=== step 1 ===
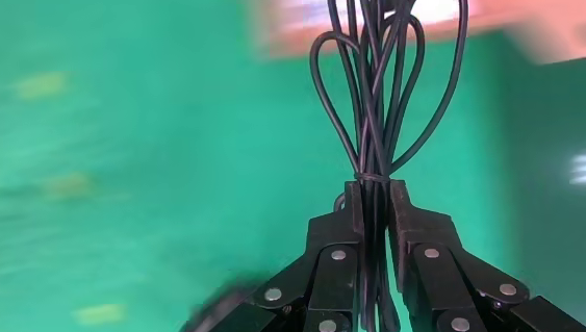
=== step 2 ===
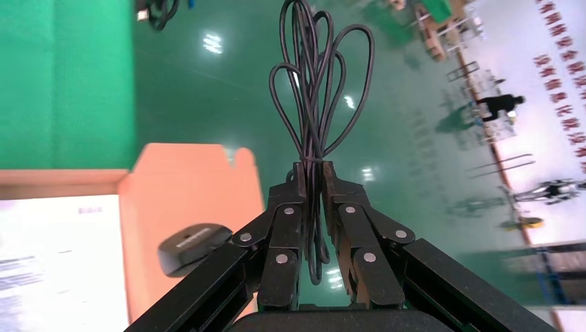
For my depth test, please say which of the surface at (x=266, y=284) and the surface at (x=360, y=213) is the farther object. the surface at (x=360, y=213)
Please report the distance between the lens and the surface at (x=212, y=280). 81 mm
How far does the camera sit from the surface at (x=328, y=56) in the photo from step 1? 315 mm
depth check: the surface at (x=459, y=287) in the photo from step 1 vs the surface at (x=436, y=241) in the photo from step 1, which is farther the surface at (x=436, y=241) in the photo from step 1
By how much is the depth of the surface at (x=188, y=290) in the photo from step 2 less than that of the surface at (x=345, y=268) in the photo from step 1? 29 mm
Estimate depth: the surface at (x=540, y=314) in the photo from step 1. 85 mm
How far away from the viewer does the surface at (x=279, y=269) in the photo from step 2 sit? 84 mm
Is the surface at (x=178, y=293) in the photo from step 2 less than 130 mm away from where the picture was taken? yes
